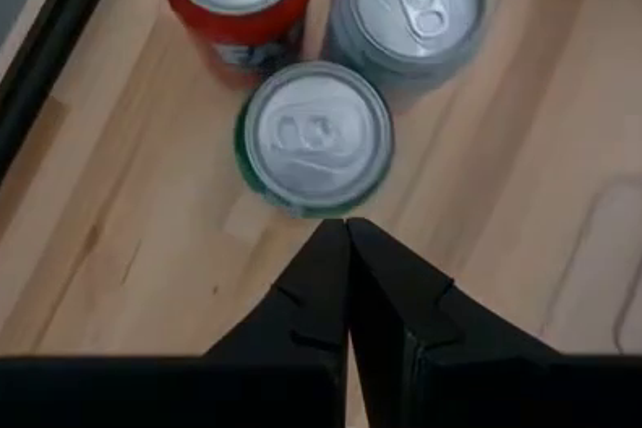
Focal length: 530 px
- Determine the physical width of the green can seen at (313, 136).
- around 2.3 inches
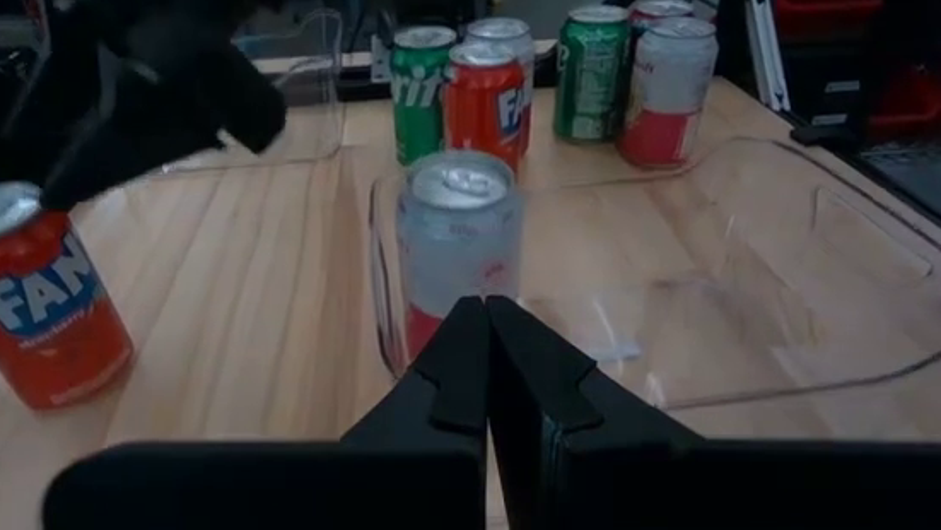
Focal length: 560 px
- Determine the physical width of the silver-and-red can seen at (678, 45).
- around 2.5 inches
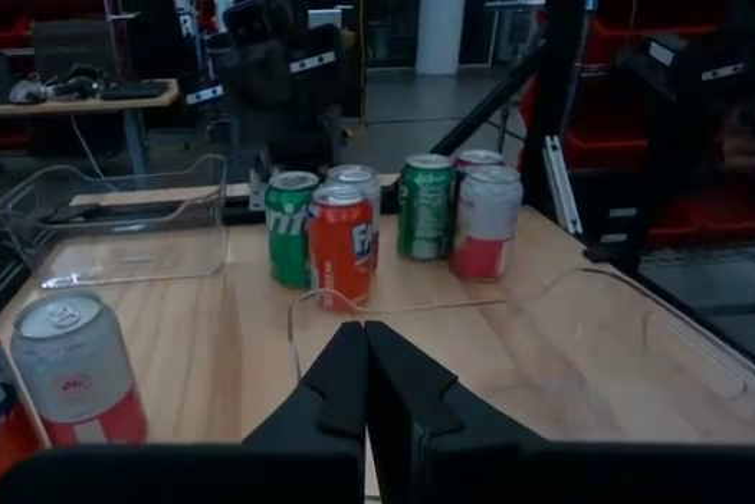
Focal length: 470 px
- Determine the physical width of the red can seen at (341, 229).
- around 2.4 inches
